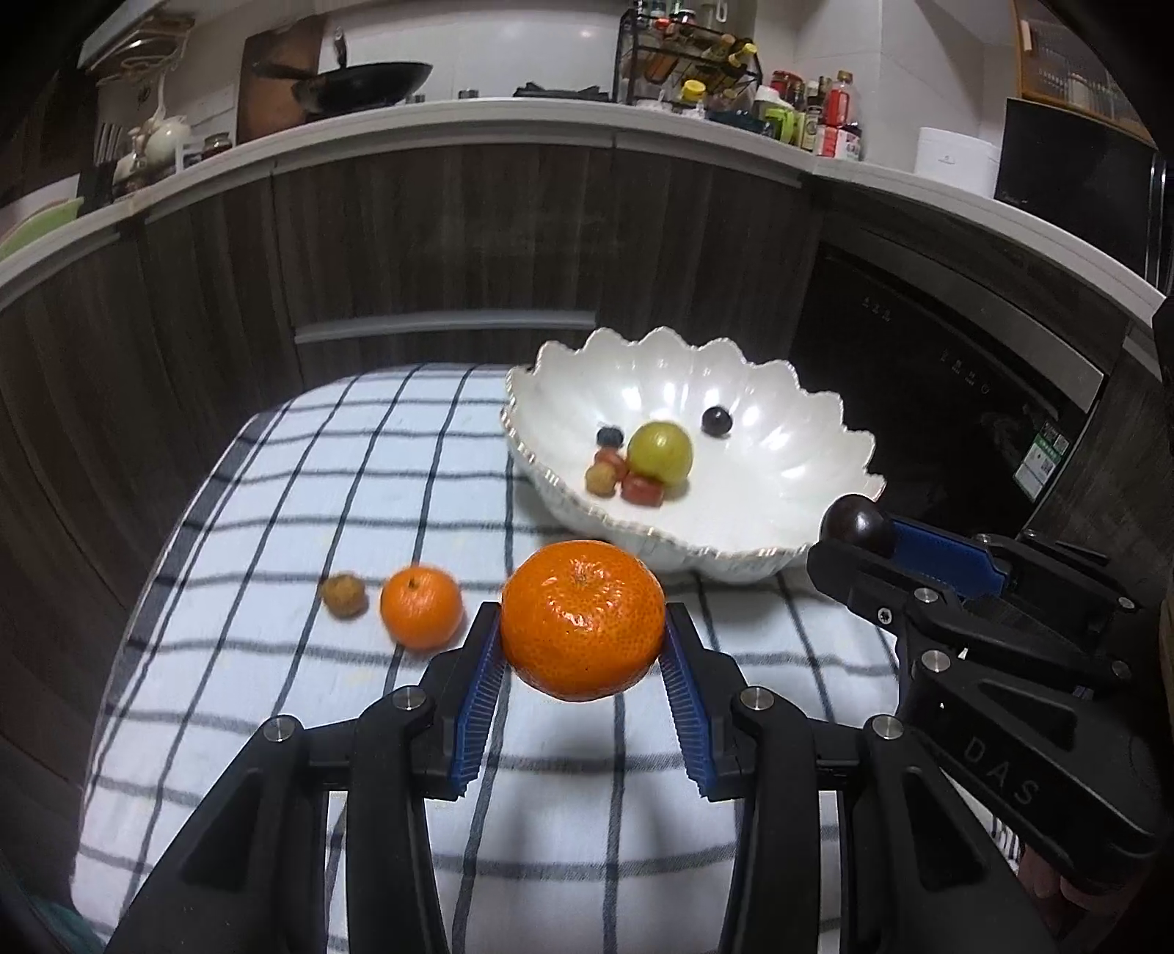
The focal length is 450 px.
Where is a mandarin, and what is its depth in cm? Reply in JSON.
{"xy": [580, 607], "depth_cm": 10.2}
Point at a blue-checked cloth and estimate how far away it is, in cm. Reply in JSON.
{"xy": [585, 842], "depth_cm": 15.8}
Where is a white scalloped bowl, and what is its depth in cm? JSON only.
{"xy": [760, 488], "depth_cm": 34.4}
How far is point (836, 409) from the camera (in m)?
0.340
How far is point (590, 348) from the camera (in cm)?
39.5
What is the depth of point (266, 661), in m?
0.202
